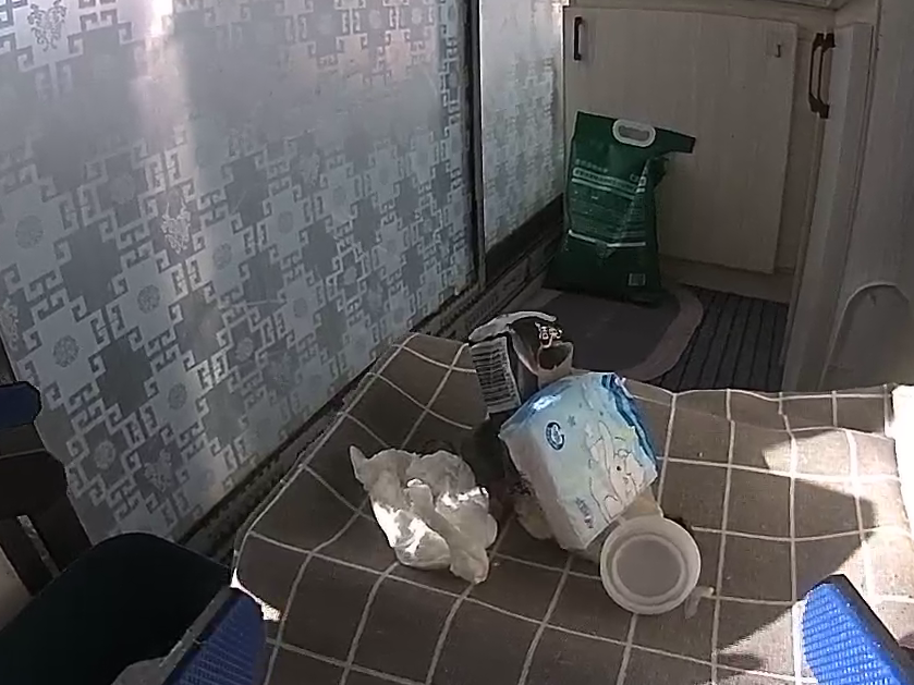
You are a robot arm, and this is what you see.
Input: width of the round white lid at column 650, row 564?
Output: The true width of the round white lid at column 650, row 564 is 4 cm.
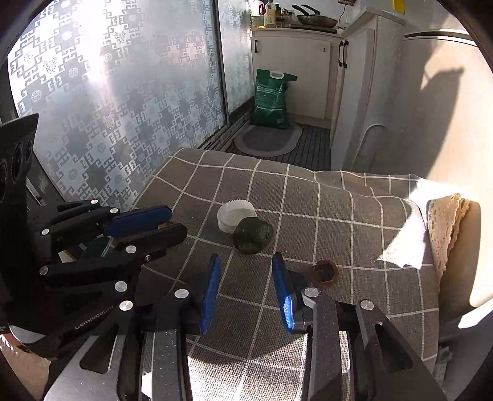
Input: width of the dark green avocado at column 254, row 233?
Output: The true width of the dark green avocado at column 254, row 233 is 3 cm.
